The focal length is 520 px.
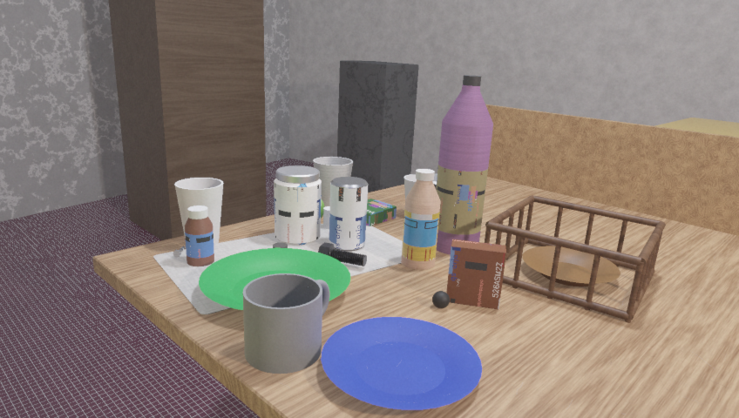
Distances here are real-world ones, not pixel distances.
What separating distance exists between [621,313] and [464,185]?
31.3cm

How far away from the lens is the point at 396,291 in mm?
789

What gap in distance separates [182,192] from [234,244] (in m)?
0.130

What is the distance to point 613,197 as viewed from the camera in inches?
50.59

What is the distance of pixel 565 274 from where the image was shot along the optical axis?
0.868m

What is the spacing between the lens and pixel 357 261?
0.847 m

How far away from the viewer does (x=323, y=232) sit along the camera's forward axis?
1.015 m

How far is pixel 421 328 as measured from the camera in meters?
0.663

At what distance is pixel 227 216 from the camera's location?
2.688m

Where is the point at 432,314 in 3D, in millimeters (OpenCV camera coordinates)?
(88, 147, 725)

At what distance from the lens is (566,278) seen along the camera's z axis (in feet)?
2.803

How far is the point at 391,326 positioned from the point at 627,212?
0.832 meters

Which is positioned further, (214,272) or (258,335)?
(214,272)

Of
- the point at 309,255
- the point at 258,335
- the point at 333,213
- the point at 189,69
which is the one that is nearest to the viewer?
the point at 258,335

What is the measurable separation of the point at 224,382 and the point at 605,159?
106.1cm

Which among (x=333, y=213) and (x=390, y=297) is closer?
(x=390, y=297)

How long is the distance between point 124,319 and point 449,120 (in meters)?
1.509

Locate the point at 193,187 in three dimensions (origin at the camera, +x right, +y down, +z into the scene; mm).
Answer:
(-315, -38, 936)

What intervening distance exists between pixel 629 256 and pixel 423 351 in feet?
1.043

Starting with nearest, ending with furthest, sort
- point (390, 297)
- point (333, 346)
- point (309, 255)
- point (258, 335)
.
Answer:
1. point (258, 335)
2. point (333, 346)
3. point (390, 297)
4. point (309, 255)

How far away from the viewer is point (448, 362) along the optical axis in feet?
1.988

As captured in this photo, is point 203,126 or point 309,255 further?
point 203,126

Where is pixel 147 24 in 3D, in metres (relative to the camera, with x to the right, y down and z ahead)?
(-0.960, -0.798, 2.261)
